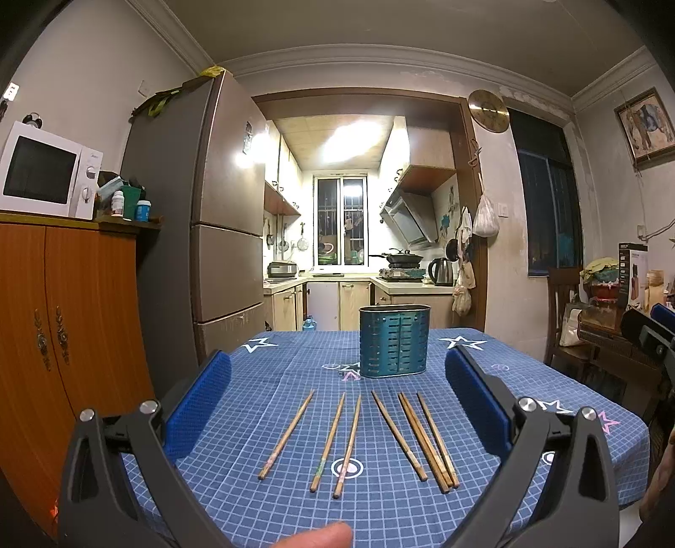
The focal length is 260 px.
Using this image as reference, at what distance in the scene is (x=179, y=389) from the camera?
0.079 meters

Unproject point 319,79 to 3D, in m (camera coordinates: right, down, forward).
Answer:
(-0.136, -1.374, 1.396)

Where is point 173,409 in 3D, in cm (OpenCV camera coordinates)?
(-5.8, 4.5, 6.8)

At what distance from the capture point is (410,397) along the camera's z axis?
41.0 cm

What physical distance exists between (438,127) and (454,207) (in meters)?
0.652

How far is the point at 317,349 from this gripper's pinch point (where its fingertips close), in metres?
0.598

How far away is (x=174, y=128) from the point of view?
803 millimetres

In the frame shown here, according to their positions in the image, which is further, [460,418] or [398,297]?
[398,297]

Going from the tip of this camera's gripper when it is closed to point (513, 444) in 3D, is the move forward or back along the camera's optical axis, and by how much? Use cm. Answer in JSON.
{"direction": "back", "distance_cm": 8.1}

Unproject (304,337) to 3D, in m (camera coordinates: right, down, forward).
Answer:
(-0.112, 0.189, 0.824)

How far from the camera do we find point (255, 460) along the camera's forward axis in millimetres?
245

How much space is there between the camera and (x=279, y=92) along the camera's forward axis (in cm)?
140.7

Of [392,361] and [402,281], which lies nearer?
[392,361]

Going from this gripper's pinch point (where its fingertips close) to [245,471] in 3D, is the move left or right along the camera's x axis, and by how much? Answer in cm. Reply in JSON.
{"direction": "left", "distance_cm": 10.7}

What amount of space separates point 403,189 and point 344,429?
230.7cm

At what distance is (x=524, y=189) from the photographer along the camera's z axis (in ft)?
4.689

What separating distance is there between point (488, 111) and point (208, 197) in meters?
1.856

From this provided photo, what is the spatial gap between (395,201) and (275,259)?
1.821m

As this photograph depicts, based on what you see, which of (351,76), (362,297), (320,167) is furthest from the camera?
(320,167)

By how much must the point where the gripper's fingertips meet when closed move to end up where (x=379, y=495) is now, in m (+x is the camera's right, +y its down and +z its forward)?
(0.042, 0.184, 0.062)

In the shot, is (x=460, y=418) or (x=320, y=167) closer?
(x=460, y=418)

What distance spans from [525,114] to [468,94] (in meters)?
0.655

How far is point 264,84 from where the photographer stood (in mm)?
1414

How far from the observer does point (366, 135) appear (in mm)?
2447

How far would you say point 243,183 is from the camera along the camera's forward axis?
107.3 centimetres

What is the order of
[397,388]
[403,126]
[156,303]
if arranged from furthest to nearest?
[403,126] → [156,303] → [397,388]

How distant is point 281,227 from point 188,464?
3546 mm
